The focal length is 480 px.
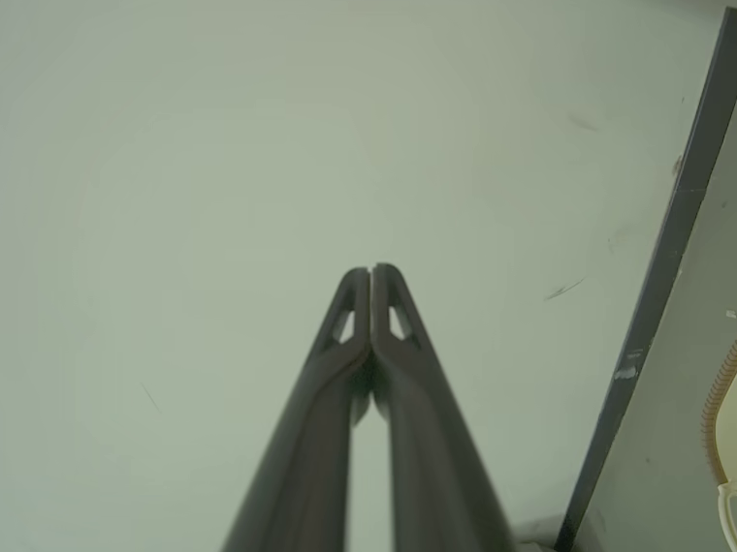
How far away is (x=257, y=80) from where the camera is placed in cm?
44.7

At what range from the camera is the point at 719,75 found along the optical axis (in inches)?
20.22

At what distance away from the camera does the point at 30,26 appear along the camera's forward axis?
384mm

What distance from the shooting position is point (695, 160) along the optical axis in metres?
0.566

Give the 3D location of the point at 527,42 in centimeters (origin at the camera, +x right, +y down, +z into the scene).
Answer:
(16.0, -23.9, 49.4)

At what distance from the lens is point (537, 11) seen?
1.579 ft

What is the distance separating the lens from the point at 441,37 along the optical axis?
1.551 ft

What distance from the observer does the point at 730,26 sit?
0.487 meters

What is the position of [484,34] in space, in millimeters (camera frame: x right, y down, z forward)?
(114, -242, 482)

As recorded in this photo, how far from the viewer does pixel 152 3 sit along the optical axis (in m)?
0.402

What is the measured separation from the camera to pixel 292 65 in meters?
0.449
